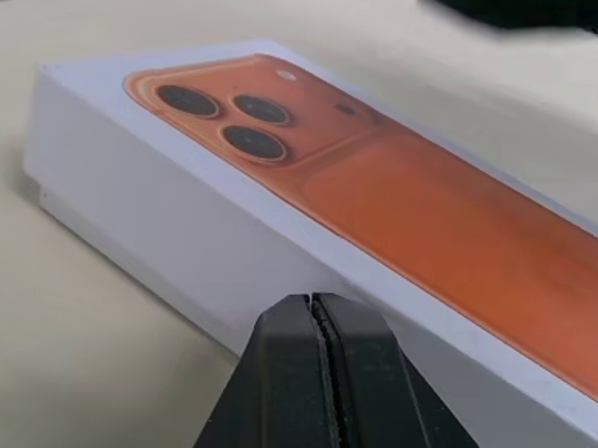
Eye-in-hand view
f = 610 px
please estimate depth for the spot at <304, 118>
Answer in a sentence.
The camera is separated from the spot at <304, 118> by 6.1 in.
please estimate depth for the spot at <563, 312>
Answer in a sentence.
The camera is separated from the spot at <563, 312> by 4.7 in.
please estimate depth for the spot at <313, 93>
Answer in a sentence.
The camera is separated from the spot at <313, 93> by 6.8 in.
